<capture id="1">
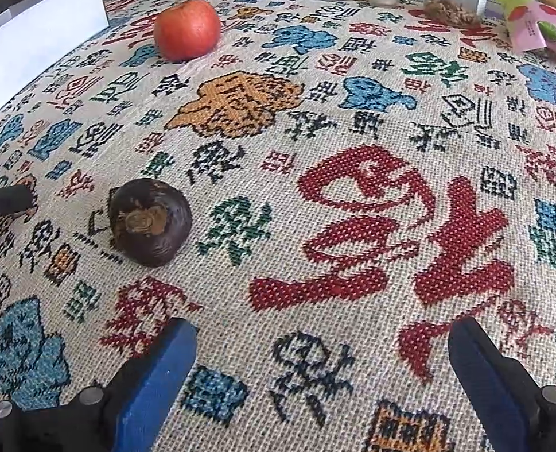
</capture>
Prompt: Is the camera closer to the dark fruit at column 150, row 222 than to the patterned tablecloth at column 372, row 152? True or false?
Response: True.

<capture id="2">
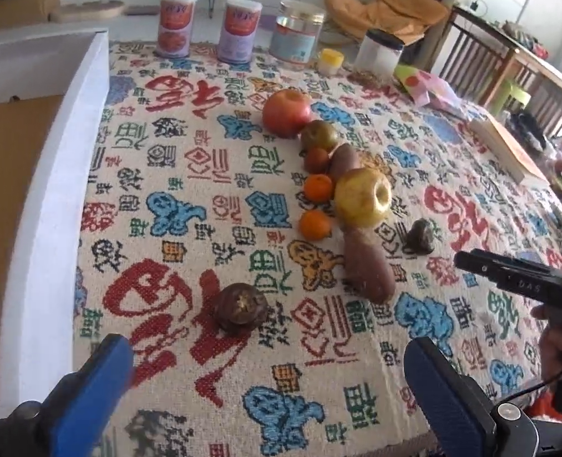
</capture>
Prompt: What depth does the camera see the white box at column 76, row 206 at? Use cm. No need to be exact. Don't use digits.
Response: Twenty-seven centimetres.

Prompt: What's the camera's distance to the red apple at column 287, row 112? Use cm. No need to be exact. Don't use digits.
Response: Forty-two centimetres.

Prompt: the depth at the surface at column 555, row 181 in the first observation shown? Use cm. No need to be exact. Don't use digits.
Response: Seventeen centimetres.

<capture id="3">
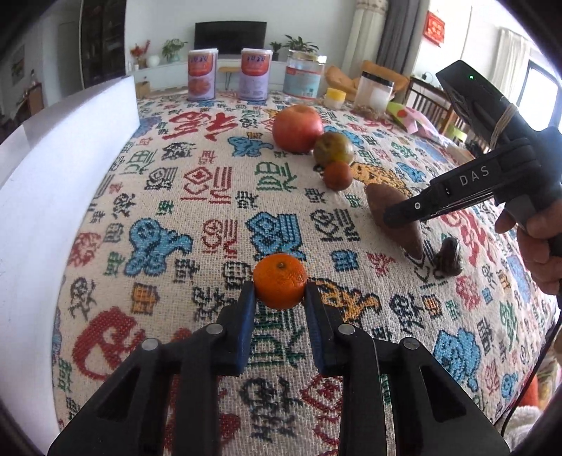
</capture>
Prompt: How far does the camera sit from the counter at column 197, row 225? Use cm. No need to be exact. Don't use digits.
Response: Seventeen centimetres.

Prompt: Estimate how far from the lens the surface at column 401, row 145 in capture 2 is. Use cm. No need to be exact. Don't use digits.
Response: Fifty-three centimetres.

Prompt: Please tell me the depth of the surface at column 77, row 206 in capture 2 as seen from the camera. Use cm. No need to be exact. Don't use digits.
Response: Twenty-eight centimetres.

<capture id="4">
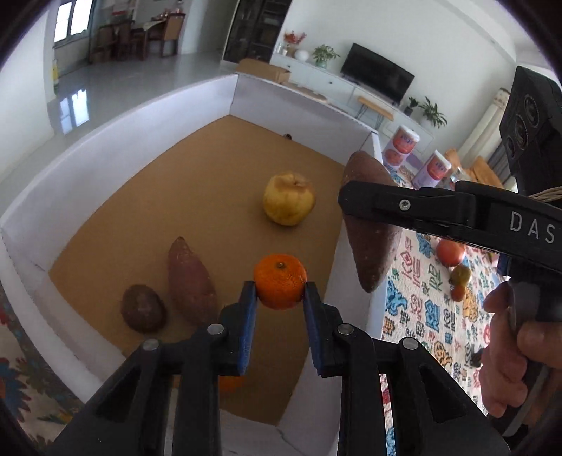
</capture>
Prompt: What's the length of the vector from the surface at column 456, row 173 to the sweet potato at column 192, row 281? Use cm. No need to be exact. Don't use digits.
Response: Sixty-six centimetres.

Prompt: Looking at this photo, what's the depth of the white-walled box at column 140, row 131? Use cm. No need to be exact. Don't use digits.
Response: Twenty-one centimetres.

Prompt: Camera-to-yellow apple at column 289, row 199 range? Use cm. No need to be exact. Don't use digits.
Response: Twenty-three centimetres.

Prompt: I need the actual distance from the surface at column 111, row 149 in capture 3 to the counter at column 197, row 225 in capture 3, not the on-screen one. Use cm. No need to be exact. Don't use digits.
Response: Nineteen centimetres.

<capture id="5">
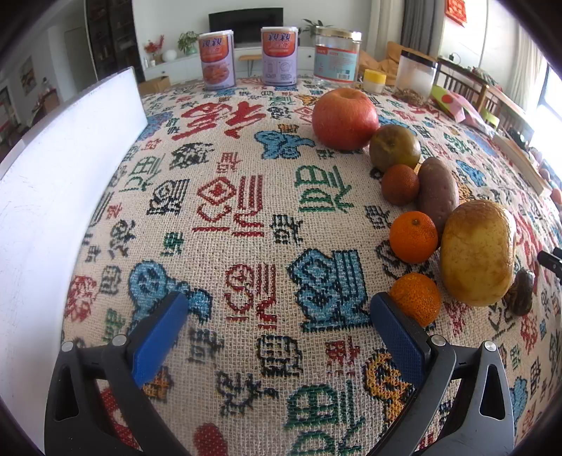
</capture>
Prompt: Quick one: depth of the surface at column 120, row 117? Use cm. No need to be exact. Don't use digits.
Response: Eighteen centimetres.

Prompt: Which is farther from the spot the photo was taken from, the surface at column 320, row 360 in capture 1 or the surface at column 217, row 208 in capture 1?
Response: The surface at column 217, row 208 in capture 1.

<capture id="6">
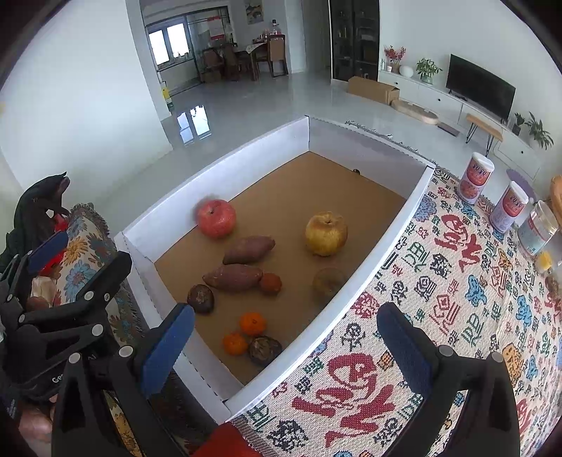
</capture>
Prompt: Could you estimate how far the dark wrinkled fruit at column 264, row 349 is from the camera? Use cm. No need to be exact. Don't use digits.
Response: Twenty-four centimetres.

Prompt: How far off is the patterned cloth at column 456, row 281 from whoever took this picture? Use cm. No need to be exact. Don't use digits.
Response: Twenty-eight centimetres.

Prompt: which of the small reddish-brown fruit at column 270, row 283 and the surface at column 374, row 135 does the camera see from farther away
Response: The surface at column 374, row 135.

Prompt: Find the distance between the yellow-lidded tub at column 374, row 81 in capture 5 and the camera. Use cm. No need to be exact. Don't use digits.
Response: Thirty-two centimetres.

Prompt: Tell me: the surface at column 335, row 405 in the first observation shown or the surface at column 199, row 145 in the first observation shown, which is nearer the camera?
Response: The surface at column 335, row 405 in the first observation shown.

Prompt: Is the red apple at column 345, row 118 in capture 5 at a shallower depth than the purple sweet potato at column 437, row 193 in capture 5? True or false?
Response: False.

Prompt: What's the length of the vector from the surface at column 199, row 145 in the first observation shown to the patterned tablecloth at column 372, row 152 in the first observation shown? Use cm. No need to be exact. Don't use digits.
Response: Eleven centimetres.

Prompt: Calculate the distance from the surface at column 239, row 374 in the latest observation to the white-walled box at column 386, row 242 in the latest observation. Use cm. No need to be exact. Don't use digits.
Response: Twenty-four centimetres.

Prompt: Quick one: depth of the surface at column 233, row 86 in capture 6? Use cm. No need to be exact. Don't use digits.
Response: Three hundred two centimetres.

